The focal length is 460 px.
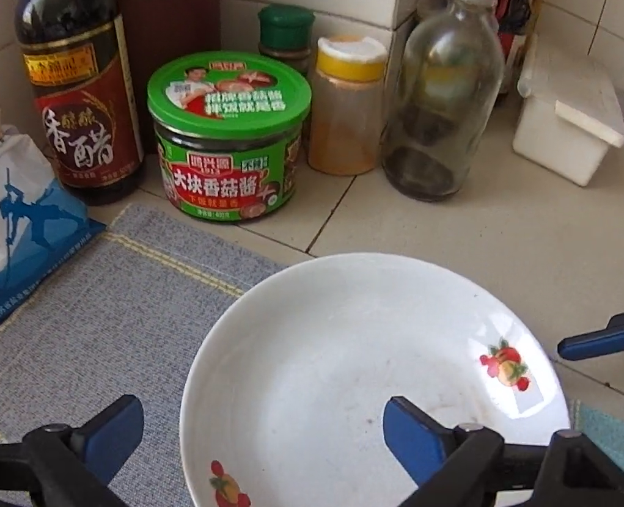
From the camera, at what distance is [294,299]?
228 millimetres

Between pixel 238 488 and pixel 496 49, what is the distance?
0.947 ft

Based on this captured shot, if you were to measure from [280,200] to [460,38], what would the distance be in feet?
0.528

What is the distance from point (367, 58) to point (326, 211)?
0.360ft

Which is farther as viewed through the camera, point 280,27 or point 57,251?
point 280,27

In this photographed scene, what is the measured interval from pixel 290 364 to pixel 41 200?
17.5 centimetres

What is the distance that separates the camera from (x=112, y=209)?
0.983ft

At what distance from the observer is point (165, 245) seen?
27.9 centimetres

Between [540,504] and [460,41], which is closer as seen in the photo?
[540,504]

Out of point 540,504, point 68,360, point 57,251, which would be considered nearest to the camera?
point 540,504

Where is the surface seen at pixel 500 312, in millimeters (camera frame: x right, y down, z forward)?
(100, 29, 224)

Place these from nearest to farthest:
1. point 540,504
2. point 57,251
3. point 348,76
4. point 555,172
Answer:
point 540,504 → point 57,251 → point 348,76 → point 555,172

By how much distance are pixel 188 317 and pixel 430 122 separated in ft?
0.651

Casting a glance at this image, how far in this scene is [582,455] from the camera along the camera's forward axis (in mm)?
81

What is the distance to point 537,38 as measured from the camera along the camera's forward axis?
18.99 inches

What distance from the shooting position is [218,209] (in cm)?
28.6

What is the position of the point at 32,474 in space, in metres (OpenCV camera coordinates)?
(-0.058, 0.046, 0.074)

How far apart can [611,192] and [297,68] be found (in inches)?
13.25

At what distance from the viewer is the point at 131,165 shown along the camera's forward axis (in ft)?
0.968

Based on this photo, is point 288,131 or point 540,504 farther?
point 288,131

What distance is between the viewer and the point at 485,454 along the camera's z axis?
0.084m

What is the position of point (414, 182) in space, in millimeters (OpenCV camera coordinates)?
(75, -52, 325)

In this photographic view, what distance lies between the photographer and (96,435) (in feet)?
0.327
